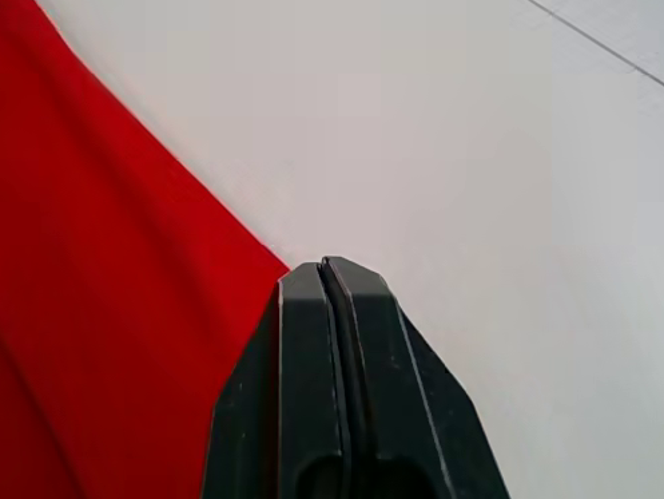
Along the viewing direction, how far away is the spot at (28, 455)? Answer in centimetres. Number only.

11

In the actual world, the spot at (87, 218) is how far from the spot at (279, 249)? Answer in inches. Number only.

2

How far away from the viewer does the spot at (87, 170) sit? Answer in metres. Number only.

0.16

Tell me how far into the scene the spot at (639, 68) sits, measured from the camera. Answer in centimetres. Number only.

25

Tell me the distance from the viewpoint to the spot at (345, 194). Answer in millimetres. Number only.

172

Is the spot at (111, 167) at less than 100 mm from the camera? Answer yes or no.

no

